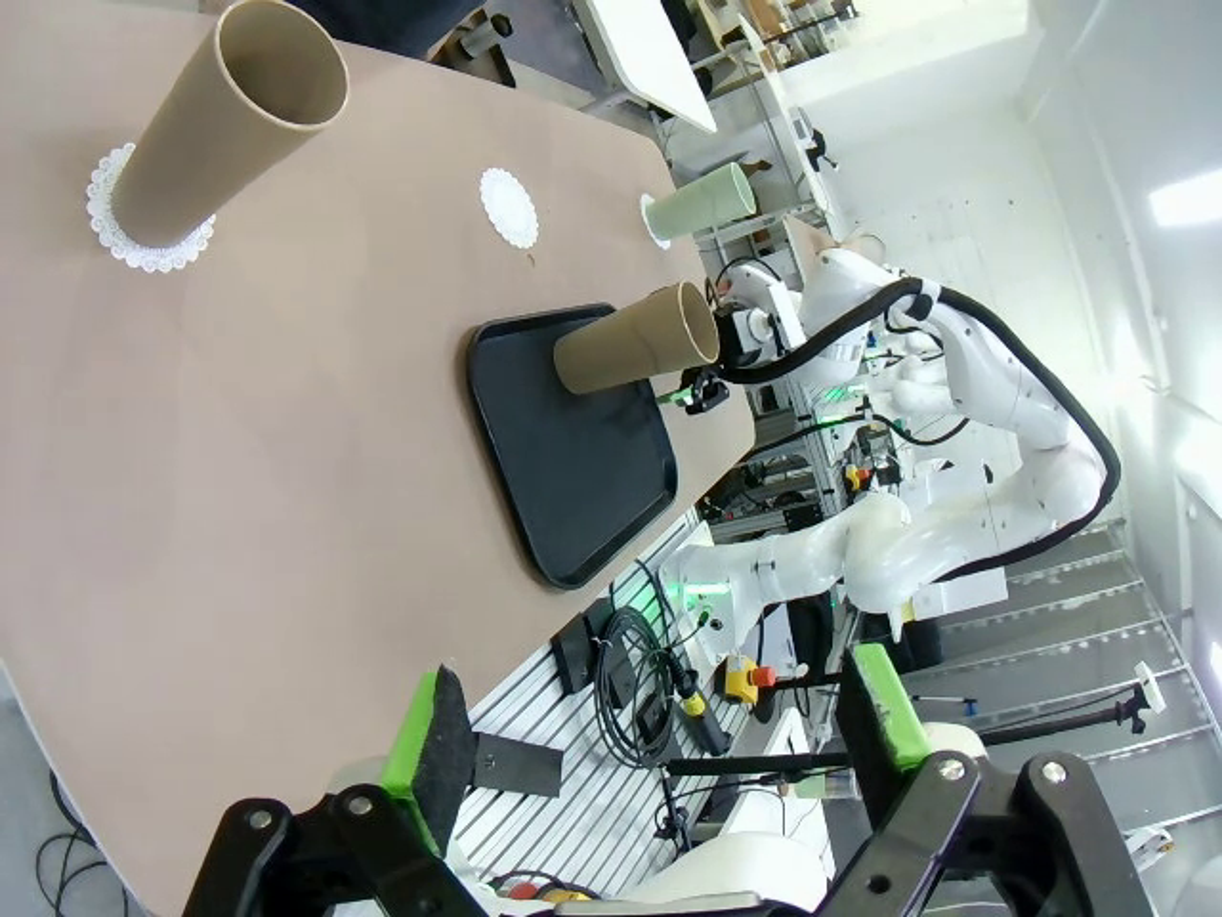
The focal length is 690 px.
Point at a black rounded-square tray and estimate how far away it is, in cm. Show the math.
Position in the image: (587, 469)
Edges: (535, 316), (615, 553)
Span in the image = sqrt((615 - 535)^2 + (553 - 316)^2) = 250 px
True span ≈ 26.3 cm
Depth = focal length * true span / span in the image = 690 * 26.3 / 250 = 72.6 cm
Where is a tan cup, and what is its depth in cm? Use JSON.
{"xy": [222, 138], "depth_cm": 27.4}
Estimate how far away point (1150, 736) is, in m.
2.763
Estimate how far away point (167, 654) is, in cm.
32.4
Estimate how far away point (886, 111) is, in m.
3.803
